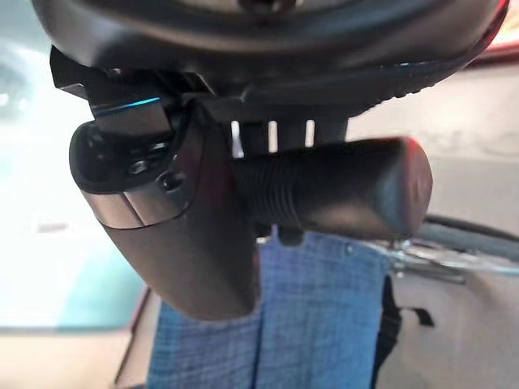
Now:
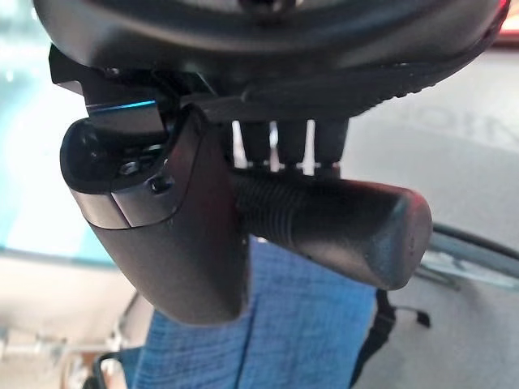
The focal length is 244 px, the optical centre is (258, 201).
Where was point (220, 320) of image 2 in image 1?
on the gripper
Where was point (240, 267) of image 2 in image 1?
on the gripper
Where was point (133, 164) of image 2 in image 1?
on the gripper
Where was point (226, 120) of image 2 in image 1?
on the gripper
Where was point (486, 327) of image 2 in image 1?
[416, 293]
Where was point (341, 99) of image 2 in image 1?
on the gripper
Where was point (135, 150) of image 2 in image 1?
on the gripper
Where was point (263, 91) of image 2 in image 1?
on the gripper
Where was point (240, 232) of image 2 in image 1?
on the gripper
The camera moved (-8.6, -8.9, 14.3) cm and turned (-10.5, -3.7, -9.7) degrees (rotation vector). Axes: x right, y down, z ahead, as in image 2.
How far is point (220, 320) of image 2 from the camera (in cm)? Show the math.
In image 1: it moves with the camera, so can't triangulate
Depth: about 9.0 cm
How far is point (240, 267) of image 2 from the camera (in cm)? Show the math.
In image 1: it moves with the camera, so can't triangulate
Depth: about 8.5 cm
